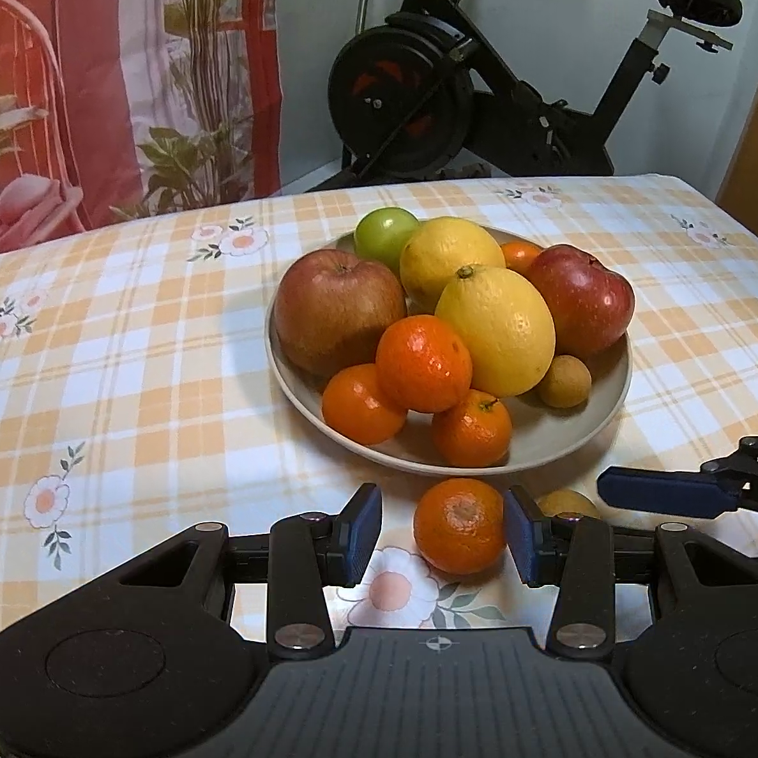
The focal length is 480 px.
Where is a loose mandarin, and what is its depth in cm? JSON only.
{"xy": [460, 525], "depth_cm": 16.9}
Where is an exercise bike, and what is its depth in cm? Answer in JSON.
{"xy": [450, 91], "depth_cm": 107.6}
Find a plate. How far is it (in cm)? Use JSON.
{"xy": [578, 442], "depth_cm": 19.9}
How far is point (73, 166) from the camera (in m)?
0.45
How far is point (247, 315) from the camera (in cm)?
27.3
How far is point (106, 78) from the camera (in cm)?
42.8
